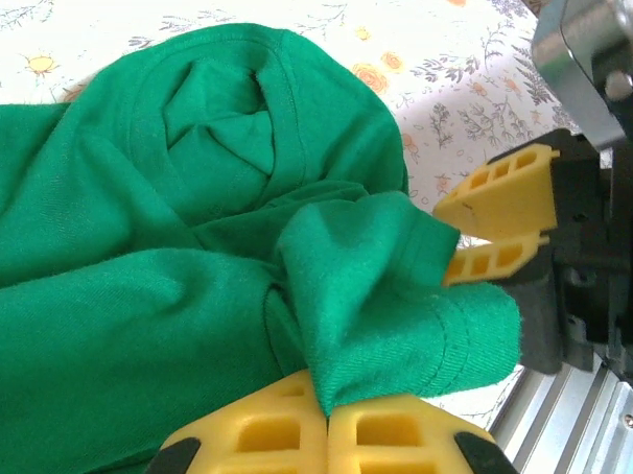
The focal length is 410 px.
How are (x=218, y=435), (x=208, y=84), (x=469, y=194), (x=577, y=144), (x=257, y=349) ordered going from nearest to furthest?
(x=218, y=435) < (x=257, y=349) < (x=577, y=144) < (x=469, y=194) < (x=208, y=84)

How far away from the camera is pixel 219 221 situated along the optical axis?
19.2cm

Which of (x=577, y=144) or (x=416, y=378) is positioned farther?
(x=577, y=144)

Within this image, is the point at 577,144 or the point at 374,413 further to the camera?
the point at 577,144

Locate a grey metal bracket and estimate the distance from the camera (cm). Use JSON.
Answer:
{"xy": [582, 42], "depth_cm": 10.1}

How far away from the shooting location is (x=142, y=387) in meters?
0.139

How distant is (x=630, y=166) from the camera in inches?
5.50

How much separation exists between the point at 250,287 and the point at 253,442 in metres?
0.070

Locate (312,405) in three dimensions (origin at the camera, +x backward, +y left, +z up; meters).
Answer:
(-0.073, 0.001, -0.031)

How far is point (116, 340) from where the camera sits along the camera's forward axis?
0.140m

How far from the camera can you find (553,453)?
276 mm

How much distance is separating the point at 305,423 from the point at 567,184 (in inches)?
6.21

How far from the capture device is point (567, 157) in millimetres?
165

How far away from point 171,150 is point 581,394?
338 mm

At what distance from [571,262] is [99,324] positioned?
0.157 m

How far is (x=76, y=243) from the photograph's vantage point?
0.168m

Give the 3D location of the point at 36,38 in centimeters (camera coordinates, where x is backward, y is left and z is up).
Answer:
(-24.8, 17.1, 12.2)

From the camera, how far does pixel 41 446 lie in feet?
0.440
